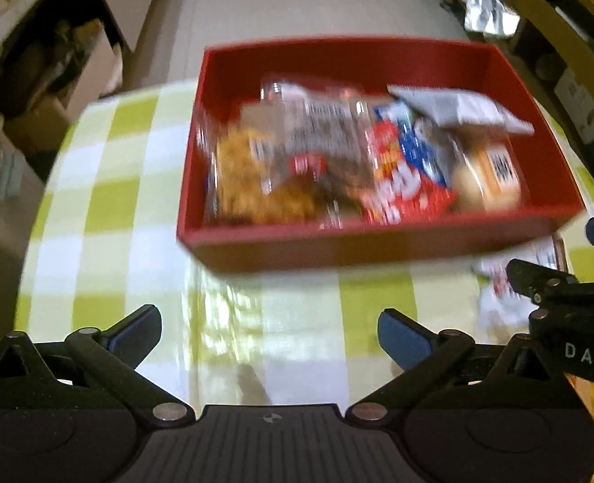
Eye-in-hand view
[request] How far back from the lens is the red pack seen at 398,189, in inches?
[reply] About 9.5 inches.
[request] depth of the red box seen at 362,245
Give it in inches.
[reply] About 8.0 inches.
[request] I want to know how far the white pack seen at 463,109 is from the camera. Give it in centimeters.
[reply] About 19.8 centimeters.
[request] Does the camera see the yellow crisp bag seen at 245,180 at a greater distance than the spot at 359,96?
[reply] No.
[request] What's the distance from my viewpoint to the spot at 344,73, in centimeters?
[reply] About 28.6 centimeters.
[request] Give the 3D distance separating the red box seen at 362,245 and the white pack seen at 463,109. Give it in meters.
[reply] About 0.118 meters.
